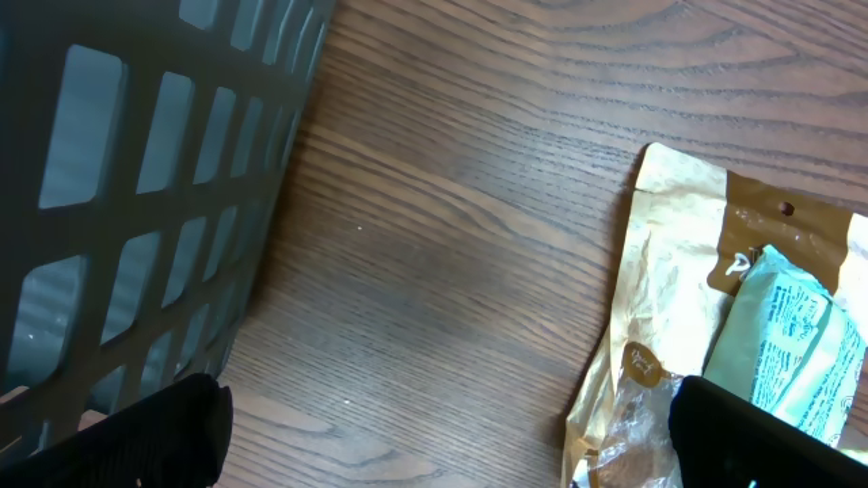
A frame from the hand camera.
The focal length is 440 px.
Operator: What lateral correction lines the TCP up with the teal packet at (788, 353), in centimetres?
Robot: Right 15.7 centimetres.
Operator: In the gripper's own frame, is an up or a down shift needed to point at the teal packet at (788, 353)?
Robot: Down.
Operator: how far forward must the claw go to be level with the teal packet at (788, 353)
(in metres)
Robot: 0.082 metres.
